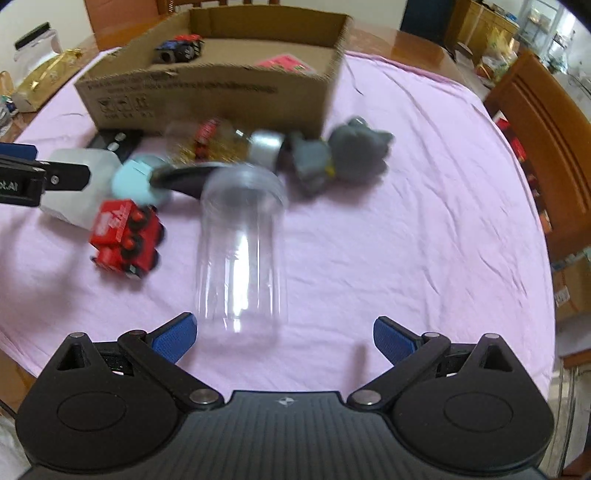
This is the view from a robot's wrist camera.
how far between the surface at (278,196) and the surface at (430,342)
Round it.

approx 12 centimetres

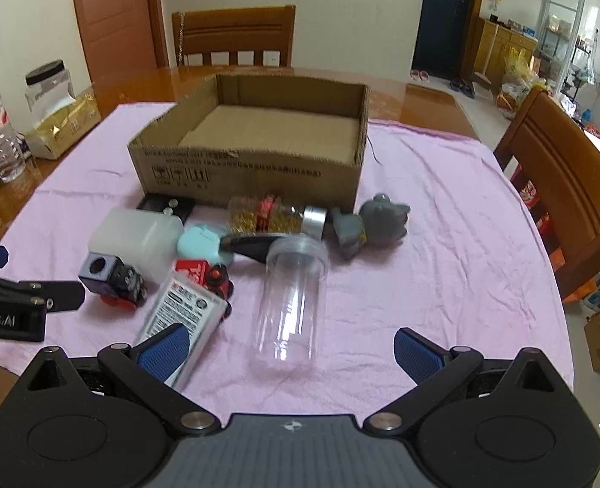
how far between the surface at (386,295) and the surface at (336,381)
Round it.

approx 10 centimetres

